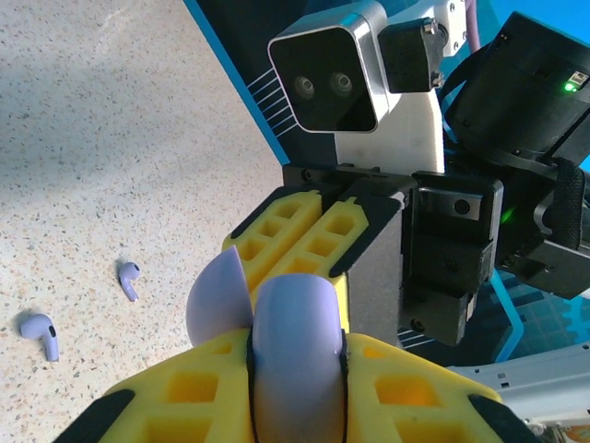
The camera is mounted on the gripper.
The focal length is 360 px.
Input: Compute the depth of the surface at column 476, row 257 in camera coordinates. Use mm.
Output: 133 millimeters
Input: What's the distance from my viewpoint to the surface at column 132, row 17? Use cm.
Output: 47 centimeters
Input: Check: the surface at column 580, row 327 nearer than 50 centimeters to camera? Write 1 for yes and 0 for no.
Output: 0
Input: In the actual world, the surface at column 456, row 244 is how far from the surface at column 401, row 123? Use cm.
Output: 5 centimeters
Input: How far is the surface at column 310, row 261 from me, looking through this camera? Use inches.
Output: 5 inches
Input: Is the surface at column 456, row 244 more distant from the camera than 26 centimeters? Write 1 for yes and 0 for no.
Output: 0
